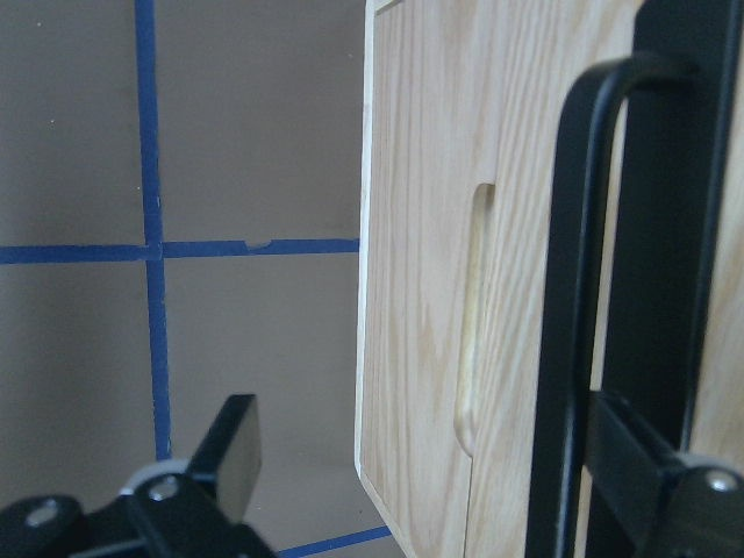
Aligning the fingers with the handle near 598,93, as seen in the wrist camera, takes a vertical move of 86 mm up.
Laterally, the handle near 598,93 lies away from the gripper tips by 39 mm right.
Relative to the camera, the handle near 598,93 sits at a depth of 125 mm.
